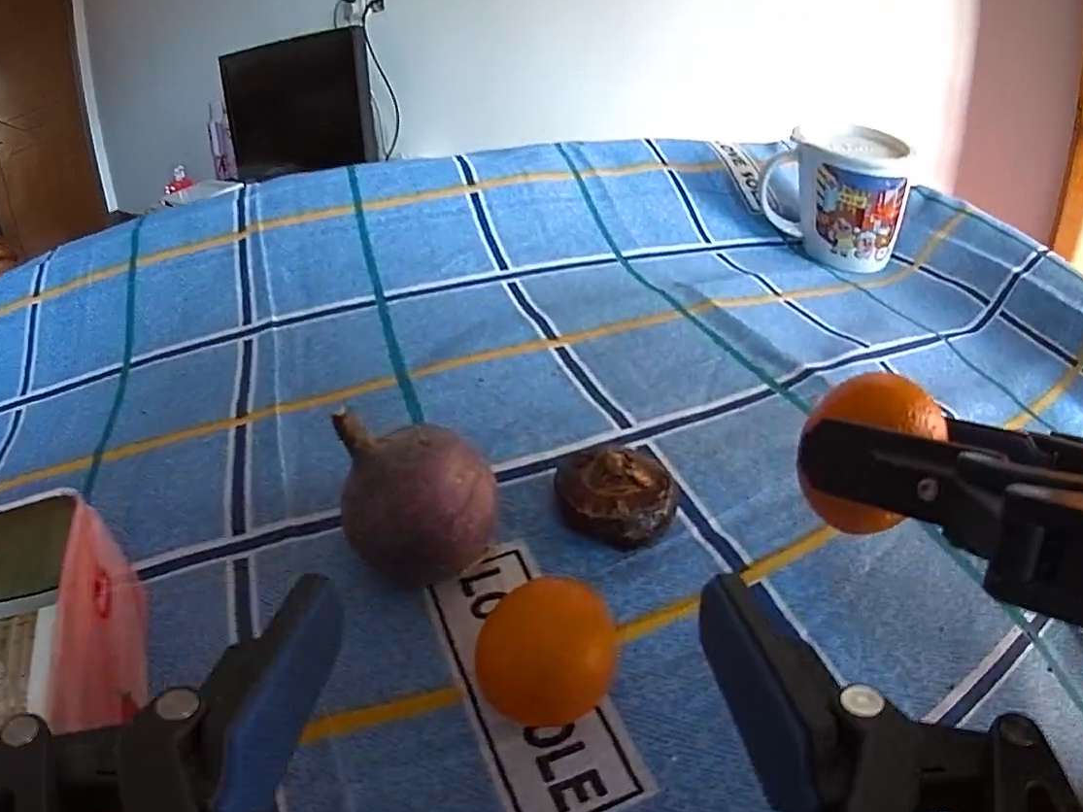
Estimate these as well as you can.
Prompt: Could you tell me the width of the orange @ column 545, row 656?
Response: approx. 0.034 metres

Prompt: I need to know which of the orange @ column 545, row 656 and the printed mug is farther from the camera.
Response: the printed mug

